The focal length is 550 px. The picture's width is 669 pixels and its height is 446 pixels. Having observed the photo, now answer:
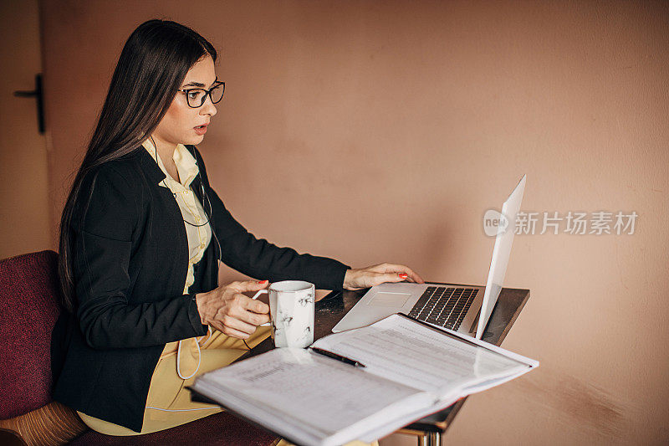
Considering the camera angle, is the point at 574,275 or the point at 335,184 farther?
the point at 335,184

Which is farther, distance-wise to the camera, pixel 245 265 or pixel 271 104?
pixel 271 104

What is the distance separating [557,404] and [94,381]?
4.64 ft

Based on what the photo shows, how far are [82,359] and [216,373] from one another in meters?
0.48

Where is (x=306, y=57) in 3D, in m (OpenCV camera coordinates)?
(-0.11, -0.62, 2.06)

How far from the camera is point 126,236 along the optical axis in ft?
3.89

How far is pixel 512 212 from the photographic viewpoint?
45.8 inches

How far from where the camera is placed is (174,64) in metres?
1.26

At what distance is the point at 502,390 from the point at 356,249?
709 millimetres

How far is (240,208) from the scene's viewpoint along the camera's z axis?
2273 mm

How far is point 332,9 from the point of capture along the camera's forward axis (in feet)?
6.53

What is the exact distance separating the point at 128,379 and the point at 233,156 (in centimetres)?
124

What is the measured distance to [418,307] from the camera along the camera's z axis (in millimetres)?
1308

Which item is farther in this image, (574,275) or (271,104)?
(271,104)

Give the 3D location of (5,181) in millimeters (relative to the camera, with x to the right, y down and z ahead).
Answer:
(-1840, -229, 3068)

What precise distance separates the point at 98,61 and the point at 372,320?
78.7 inches

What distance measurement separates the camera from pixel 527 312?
5.90 feet

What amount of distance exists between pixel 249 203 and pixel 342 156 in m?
0.46

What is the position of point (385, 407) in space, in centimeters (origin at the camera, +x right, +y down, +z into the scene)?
(7, 25, 73)

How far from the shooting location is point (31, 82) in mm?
2914

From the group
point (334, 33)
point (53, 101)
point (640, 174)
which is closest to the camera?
point (640, 174)

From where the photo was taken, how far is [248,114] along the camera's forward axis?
7.20 ft

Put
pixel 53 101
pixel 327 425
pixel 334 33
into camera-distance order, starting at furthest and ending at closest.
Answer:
pixel 53 101 → pixel 334 33 → pixel 327 425
